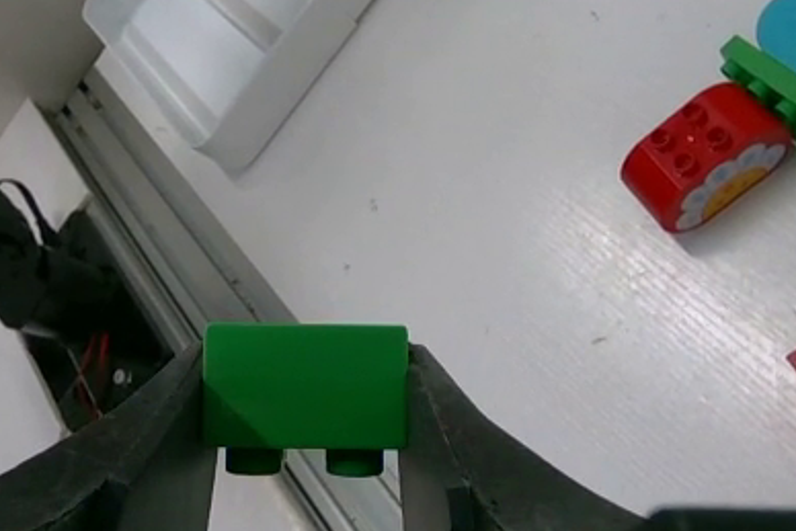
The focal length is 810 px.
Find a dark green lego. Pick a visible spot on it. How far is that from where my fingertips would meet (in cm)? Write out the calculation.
Where the fingertips would meet: pixel (308, 362), depth ≈ 14.9 cm
Dark green lego: pixel (304, 380), depth ≈ 12.7 cm
Ahead = object depth - fingertip depth = 12.7 - 14.9 = -2.2 cm
Right of the fingertips ≈ 0.0 cm
Down from the fingertips ≈ 0.0 cm
Straight-line distance = √(ahead² + right² + down²) = √((-2.2)² + 0.0² + 0.0²) = 2.2 cm
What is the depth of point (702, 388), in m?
0.34
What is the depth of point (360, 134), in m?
0.51
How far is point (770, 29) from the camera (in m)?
0.33
